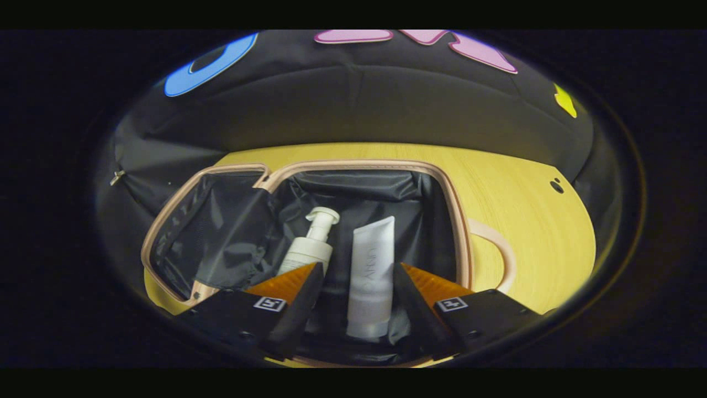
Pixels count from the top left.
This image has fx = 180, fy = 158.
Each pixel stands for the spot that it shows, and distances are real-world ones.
Measured point to point, pixel (367,149) and pixel (264,89) are thirty centimetres apart.
Measured from the camera, pixel (369,70) is twenty-three centimetres away.
From the viewpoint of this photo, pixel (246,96) is twenty-seven centimetres away.
Between pixel (419,130) and pixel (264,89), the greater distance from the camera belongs to pixel (419,130).
The estimated depth of pixel (367,149) from the camera is forty centimetres.
The camera's distance to pixel (320,125) is greater than its distance to pixel (277,290) by thirty centimetres.
Taking depth into account, pixel (320,125) and pixel (369,70) are twenty centimetres apart.
